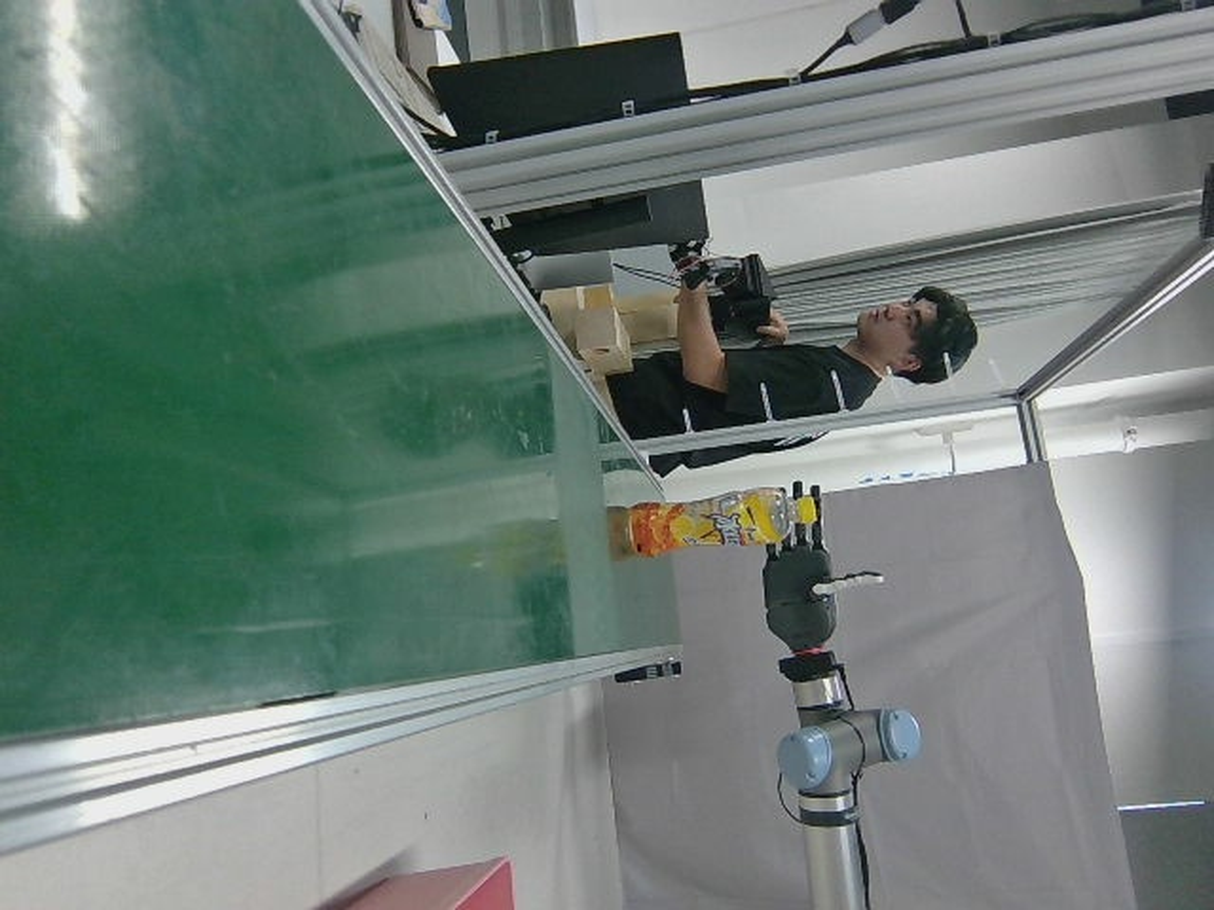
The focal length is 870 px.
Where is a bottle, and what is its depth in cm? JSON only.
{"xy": [689, 529], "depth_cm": 112.1}
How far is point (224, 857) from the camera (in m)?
0.538
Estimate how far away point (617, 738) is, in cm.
172.1
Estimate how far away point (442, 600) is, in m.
0.375
